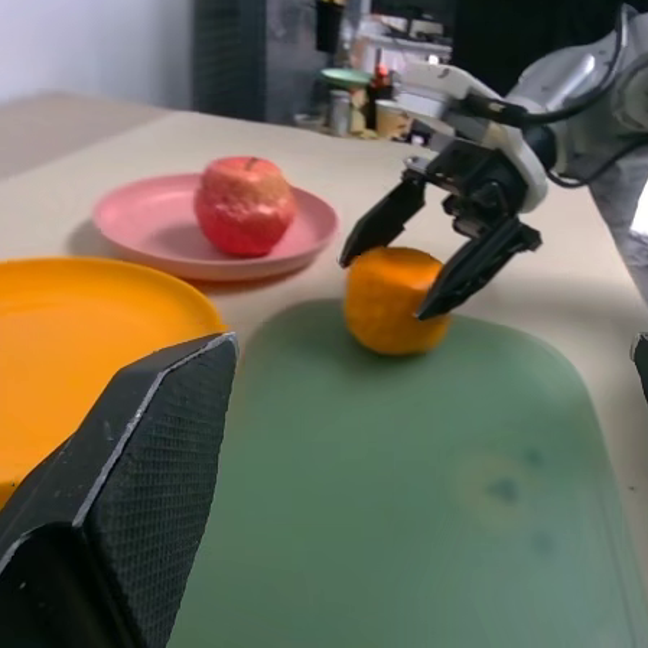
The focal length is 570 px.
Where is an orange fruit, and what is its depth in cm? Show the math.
Location: (388, 283)
Edges: (397, 248), (397, 354)
Size in pixels = 354 - 248 = 106 px
True size ≈ 6.4 cm
Depth = focal length · true size / size in pixels = 570 · 6.4 / 106 = 34.4 cm
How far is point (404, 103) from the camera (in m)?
0.322
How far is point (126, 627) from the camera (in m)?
0.061
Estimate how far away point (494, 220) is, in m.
0.330
